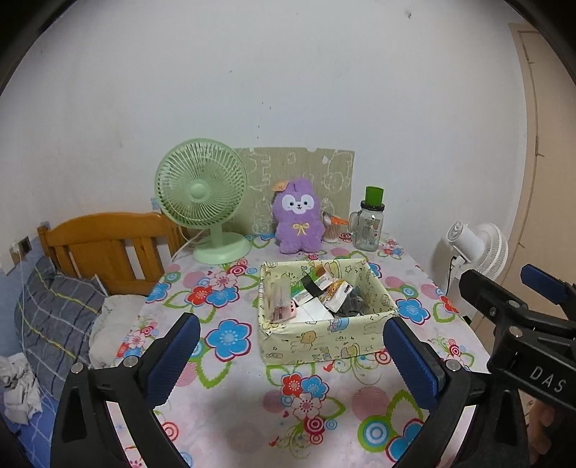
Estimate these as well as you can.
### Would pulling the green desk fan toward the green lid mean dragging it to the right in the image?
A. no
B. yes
B

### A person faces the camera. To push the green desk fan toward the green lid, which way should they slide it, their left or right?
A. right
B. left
B

